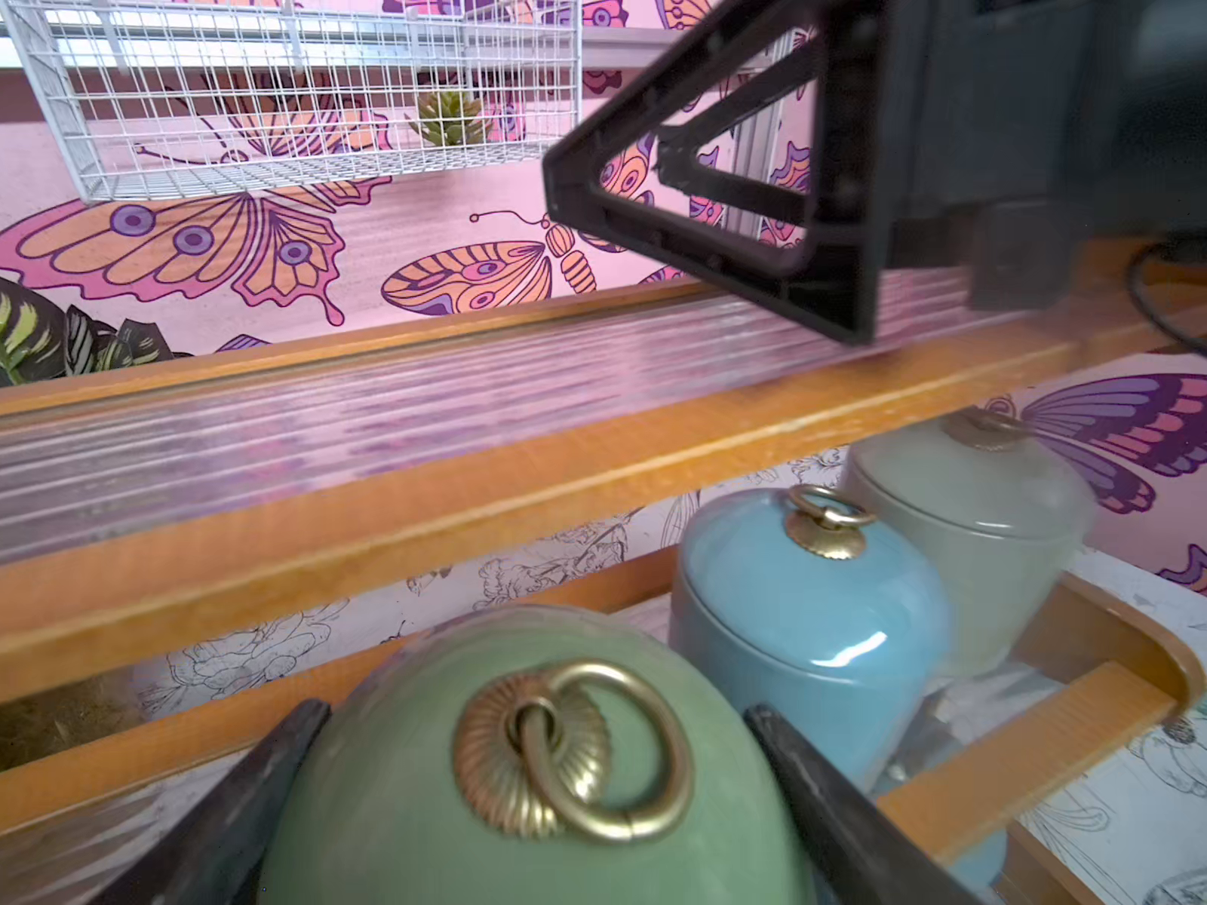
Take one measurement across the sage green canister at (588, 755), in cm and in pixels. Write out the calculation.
True size ≈ 6.8 cm
Edges: (307, 755), (764, 755)
Size in the image = 764 − 307 = 457 px
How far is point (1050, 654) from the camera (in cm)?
22.0
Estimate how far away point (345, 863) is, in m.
0.063
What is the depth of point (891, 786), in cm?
17.5
